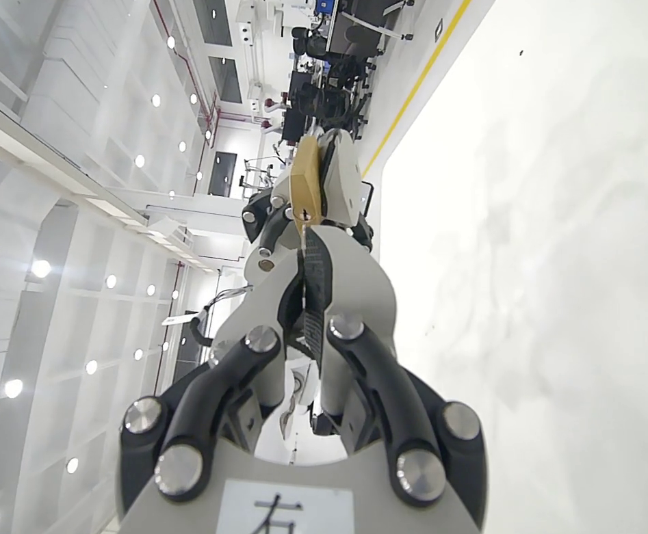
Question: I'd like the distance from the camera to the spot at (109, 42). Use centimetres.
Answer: approximately 336.0 cm

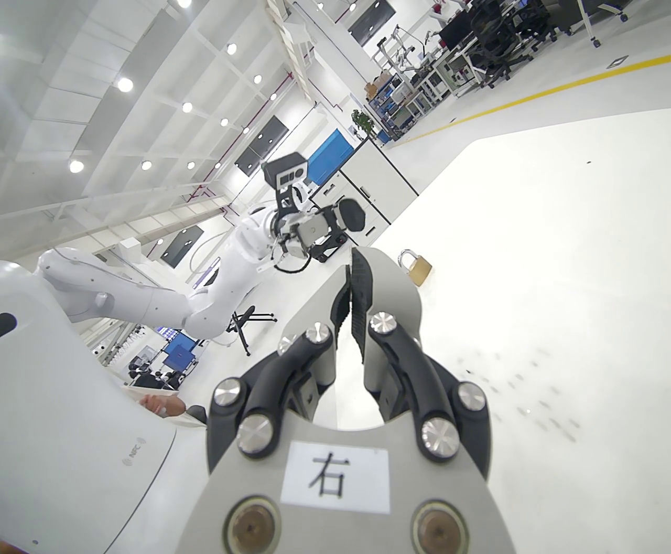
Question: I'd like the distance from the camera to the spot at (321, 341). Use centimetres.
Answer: approximately 8.0 cm

